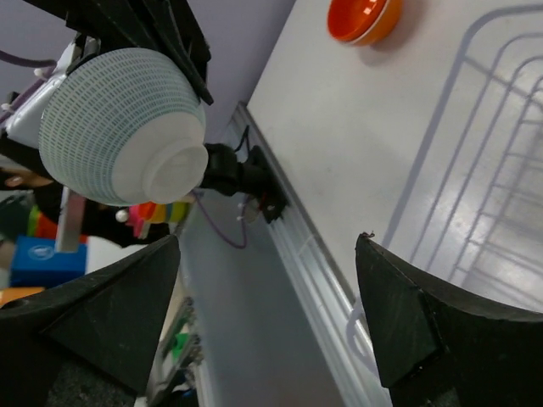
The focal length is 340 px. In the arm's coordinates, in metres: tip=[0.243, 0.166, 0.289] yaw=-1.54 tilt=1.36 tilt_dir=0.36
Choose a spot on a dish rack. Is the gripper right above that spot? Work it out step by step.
Dish rack: at (467, 224)
Where the gripper would land: (536, 275)
Error right in the image ≈ -0.051 m
Error up in the image ≈ 0.058 m
Image right, in the arm's axes = (cos(yaw), sin(yaw)) = (cos(-1.54), sin(-1.54)) = (0.031, -1.000)
Image up, in the arm's axes = (-sin(yaw), cos(yaw)) = (1.000, 0.031)
Move = error right × image right + error up × image up = -0.051 × (0.031, -1.000) + 0.058 × (1.000, 0.031) = (0.056, 0.053) m
Goal = tip + move = (0.243, 0.166) + (0.056, 0.053) = (0.299, 0.219) m
Length of the move = √(0.056² + 0.053²) = 0.077 m
Lined up (within 0.02 m)? 0.077 ≥ 0.02, so no
